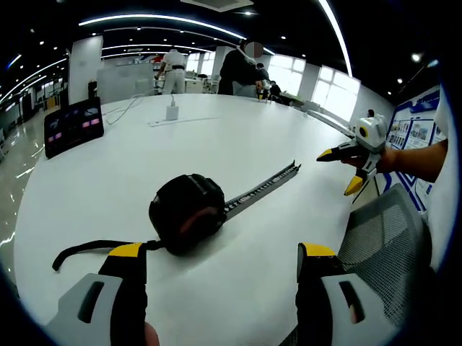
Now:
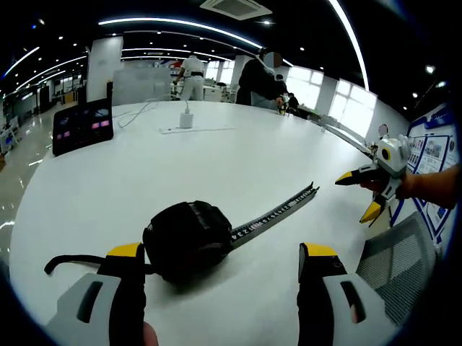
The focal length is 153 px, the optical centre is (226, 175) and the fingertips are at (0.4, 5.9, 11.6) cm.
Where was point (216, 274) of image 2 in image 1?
[214, 243]
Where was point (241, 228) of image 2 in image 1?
[232, 202]
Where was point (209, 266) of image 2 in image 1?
[207, 235]
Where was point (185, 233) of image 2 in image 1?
[188, 198]
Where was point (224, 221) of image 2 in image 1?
[218, 189]
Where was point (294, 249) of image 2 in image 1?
[282, 222]
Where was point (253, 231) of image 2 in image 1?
[243, 203]
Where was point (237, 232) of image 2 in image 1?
[229, 205]
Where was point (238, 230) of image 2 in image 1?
[229, 203]
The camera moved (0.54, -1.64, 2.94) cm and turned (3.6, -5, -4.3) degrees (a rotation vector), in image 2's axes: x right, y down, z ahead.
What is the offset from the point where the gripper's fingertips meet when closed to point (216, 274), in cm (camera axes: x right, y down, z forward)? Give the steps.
Same point in image 1: (214, 243)
Lens distortion: too large to triangulate
Depth by eye ≈ 15.1 cm
Right of the camera ≈ -1.2 cm
Down from the camera ≈ 11.5 cm
Offset = (right, down, depth) − fingertips = (-1.2, 11.5, 15.1) − (0.4, 5.9, 11.6) = (-1.6, 5.6, 3.5) cm
Between the fingers? no
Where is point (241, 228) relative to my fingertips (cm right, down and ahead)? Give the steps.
Same point in image 1: (232, 202)
Lens distortion: too large to triangulate
Depth by eye ≈ 20.6 cm
Right of the camera ≈ 2.1 cm
Down from the camera ≈ 7.6 cm
Offset = (right, down, depth) − fingertips = (2.1, 7.6, 20.6) − (0.4, 5.9, 11.6) = (1.7, 1.7, 9.0) cm
Between the fingers? no
